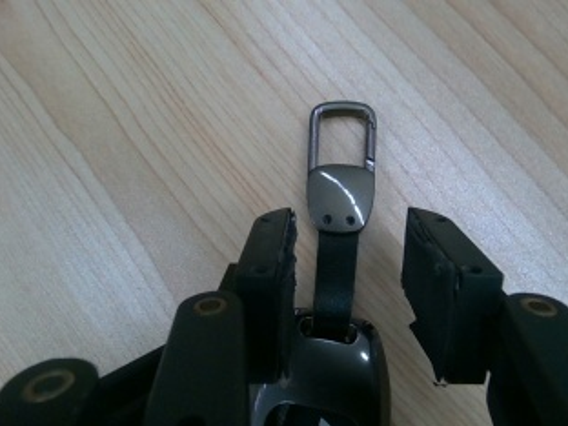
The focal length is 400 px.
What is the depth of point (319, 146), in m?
0.130
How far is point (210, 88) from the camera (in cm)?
13.6
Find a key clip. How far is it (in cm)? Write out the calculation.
Pixel: (339, 182)
Edge pixels: (307, 166), (373, 168)
Apparent size = sqrt((373 - 307)**2 + (168 - 166)**2) = 66 px
Real size ~ 2.1 cm
Distance from the camera = focal length * real size / apparent size = 400 * 2.1 / 66 = 12.7 cm
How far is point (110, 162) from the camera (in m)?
0.136
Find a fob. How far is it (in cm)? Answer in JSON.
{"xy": [326, 401], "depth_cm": 8.8}
